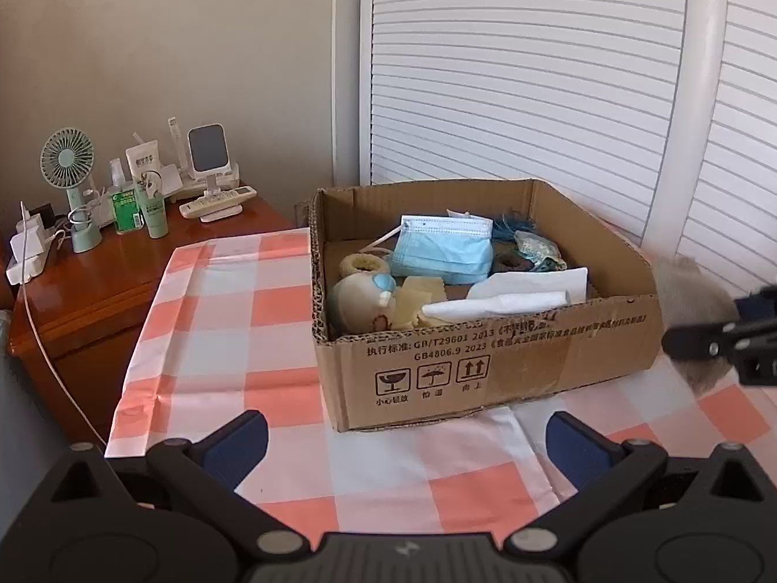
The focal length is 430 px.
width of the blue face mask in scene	0.054 meters
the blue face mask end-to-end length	0.088 meters
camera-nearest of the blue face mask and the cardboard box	The cardboard box
